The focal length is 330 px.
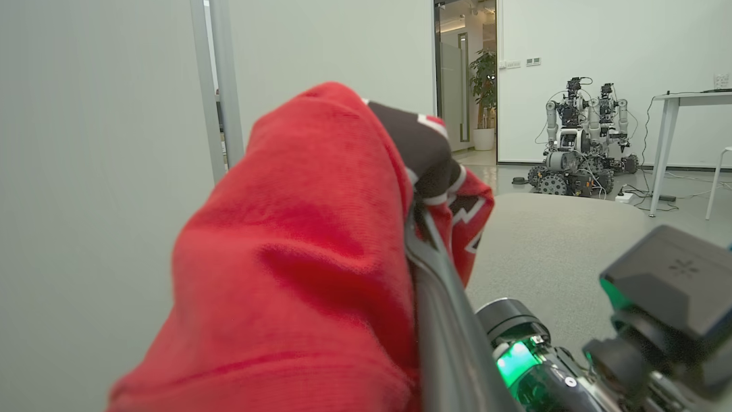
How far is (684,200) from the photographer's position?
7.268 ft

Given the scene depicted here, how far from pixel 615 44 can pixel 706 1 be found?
2.513 ft

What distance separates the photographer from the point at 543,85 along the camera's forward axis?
3.666m

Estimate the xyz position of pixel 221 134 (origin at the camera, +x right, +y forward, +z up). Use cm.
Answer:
(-33.1, 75.9, 16.5)

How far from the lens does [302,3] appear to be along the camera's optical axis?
2.893 ft

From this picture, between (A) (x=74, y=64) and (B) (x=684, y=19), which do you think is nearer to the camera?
(A) (x=74, y=64)

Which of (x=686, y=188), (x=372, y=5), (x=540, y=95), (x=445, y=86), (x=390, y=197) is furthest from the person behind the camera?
(x=445, y=86)

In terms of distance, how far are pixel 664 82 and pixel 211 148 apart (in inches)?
158.13

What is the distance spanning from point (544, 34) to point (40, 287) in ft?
14.732

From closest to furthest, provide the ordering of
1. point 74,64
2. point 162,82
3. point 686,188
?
point 74,64 < point 162,82 < point 686,188

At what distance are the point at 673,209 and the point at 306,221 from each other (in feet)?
9.369

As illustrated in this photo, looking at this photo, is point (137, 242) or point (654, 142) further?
point (654, 142)

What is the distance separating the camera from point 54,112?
0.531 m

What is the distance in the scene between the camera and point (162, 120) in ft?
2.168

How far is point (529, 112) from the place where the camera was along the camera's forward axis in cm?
384.2

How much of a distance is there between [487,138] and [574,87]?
2079 mm

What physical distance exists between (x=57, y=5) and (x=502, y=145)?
14.145 feet

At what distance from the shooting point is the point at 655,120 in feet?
9.824

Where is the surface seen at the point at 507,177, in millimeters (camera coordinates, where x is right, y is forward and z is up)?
(1536, 3500, 311)

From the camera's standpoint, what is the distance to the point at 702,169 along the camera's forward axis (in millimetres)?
2861

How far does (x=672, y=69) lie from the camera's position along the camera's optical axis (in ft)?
9.284

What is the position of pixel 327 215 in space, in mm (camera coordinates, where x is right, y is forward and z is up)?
(-8, 69, -2)

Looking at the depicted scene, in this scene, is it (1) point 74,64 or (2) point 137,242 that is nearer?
(1) point 74,64
